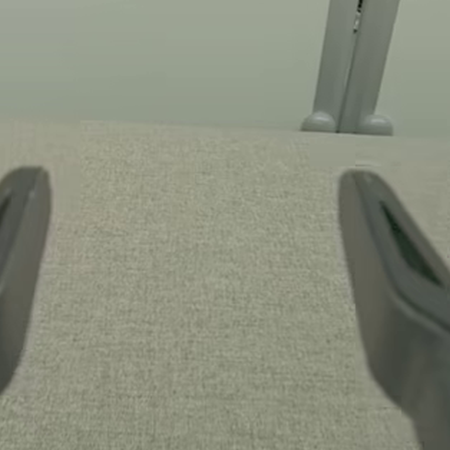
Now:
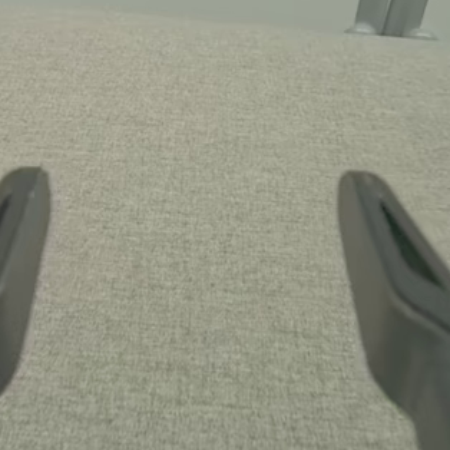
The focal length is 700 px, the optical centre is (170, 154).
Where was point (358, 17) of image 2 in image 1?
[315, 109]
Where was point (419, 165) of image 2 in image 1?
hidden
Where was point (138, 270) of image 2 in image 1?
[106, 380]
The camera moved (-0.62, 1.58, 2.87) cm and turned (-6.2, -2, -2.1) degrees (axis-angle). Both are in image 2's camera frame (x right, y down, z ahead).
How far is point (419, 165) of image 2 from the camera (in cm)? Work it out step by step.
Same point in image 1: hidden, so can't triangulate
Depth ≈ 30.9 cm
